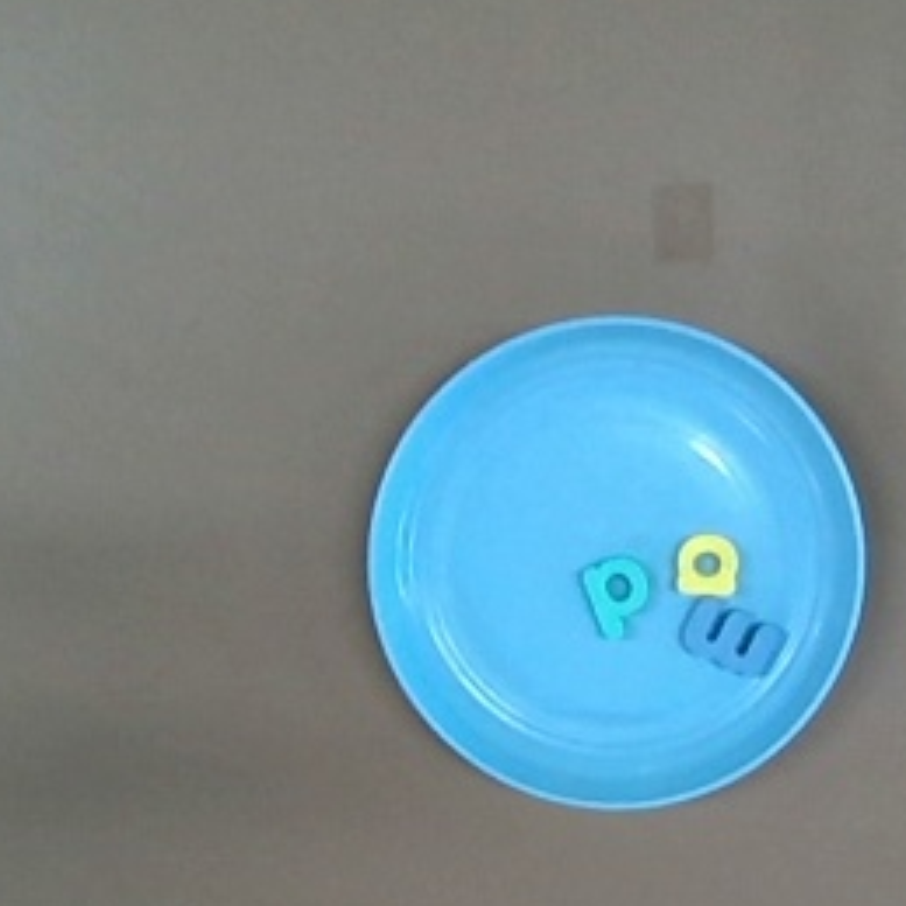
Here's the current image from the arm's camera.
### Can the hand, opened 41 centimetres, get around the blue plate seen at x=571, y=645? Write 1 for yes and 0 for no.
1

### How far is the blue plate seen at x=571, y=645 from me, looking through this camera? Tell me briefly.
The distance from the camera to the blue plate seen at x=571, y=645 is 56.6 centimetres.

